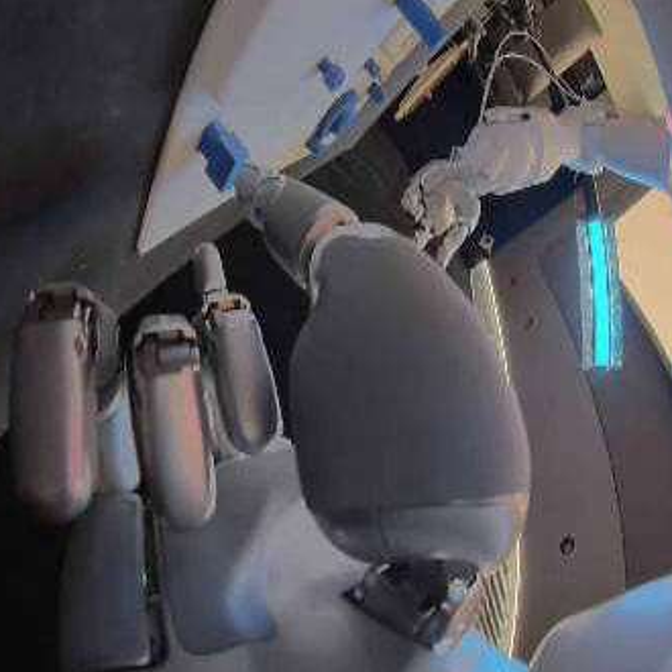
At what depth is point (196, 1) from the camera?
0.06 metres

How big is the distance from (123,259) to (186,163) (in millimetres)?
77

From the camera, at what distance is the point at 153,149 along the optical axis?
10.0 cm

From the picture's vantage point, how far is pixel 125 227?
12.3 centimetres

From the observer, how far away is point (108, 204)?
9.8 cm

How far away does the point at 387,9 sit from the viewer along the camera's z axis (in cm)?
12.5

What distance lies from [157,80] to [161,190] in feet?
0.20

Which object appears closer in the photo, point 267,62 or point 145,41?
point 145,41

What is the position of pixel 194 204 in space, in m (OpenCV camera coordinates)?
(-0.103, -0.076, 0.172)

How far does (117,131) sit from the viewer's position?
72 millimetres

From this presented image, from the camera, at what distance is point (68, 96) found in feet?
0.14

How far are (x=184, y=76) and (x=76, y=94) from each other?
0.05m

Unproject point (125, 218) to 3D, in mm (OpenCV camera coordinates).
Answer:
(-118, -51, 119)

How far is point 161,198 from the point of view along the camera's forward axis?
5.07 inches

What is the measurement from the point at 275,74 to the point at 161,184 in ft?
0.25

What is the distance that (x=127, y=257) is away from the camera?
5.91 inches

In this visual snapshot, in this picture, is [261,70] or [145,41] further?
[261,70]

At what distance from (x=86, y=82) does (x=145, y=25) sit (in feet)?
0.08

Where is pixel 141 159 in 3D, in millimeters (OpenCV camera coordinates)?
(-92, -66, 97)

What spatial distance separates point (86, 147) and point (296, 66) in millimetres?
103
